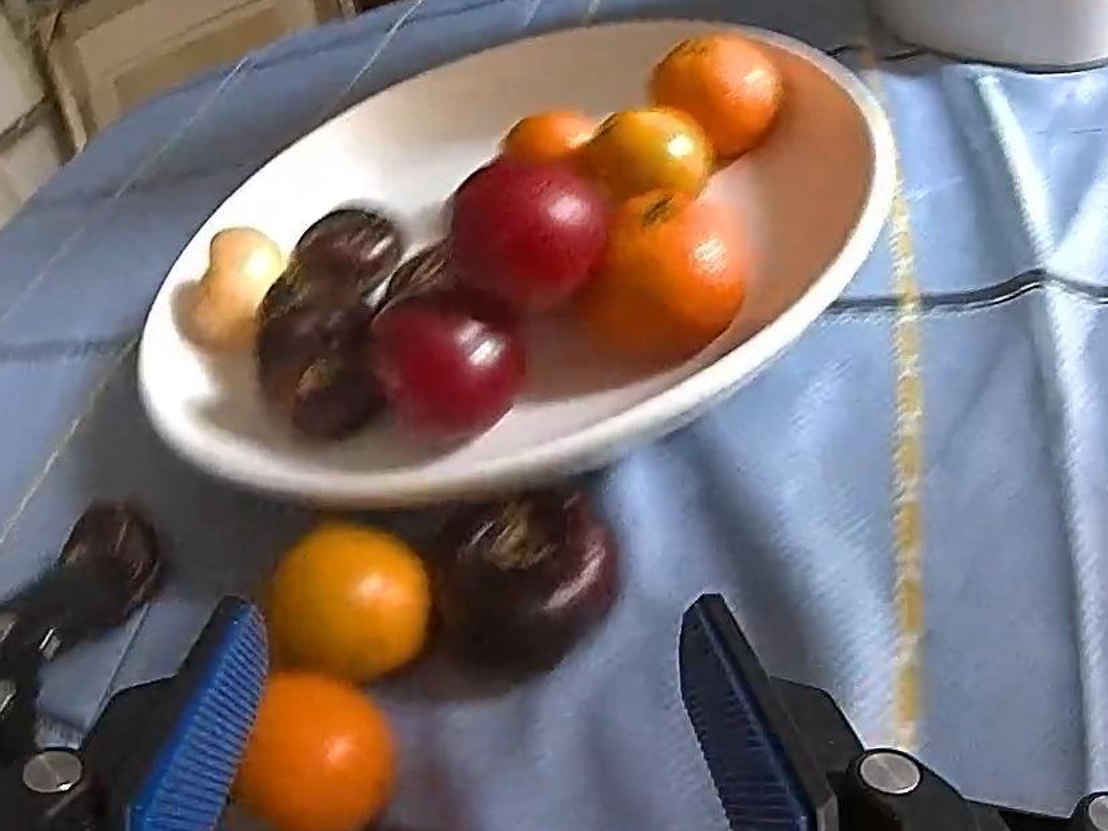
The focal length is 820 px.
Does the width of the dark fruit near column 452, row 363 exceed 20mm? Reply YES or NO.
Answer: YES.
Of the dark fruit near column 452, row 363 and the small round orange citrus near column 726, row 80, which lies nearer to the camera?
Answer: The dark fruit.
